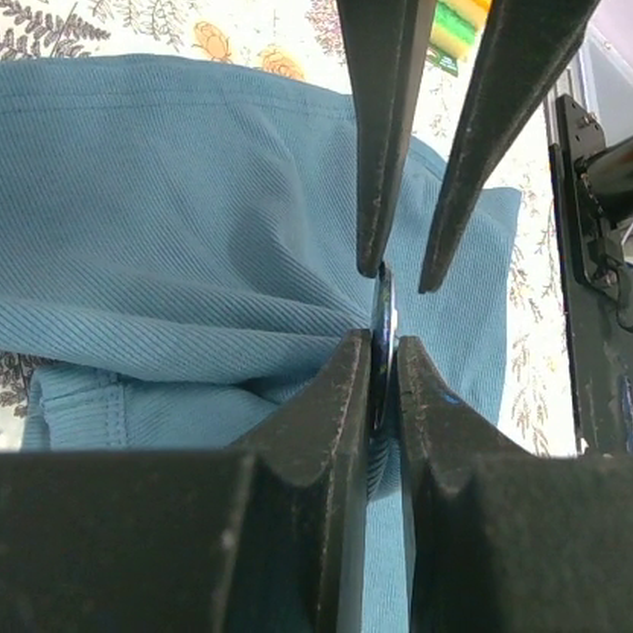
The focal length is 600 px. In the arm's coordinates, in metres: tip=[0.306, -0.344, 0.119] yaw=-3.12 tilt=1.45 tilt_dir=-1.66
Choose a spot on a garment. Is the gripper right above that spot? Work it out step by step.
Garment: at (136, 221)
Where the gripper would land: (239, 410)
Gap right in the image ≈ -0.042 m
Gap up in the image ≈ 0.068 m
Image right, in the arm's axes = (cos(yaw), sin(yaw)) = (cos(-3.12), sin(-3.12)) = (-1.000, -0.022)
Image up, in the arm's axes = (-sin(yaw), cos(yaw)) = (0.022, -1.000)
Move = gap right * image right + gap up * image up = -0.042 * (-1.000, -0.022) + 0.068 * (0.022, -1.000) = (0.043, -0.067) m
Goal = tip + move = (0.306, -0.344) + (0.043, -0.067) = (0.349, -0.411) m
Distance to move = sqrt(0.043^2 + (-0.067)^2) = 0.080 m
Lined up (within 0.02 m)? 0.080 >= 0.02, so no
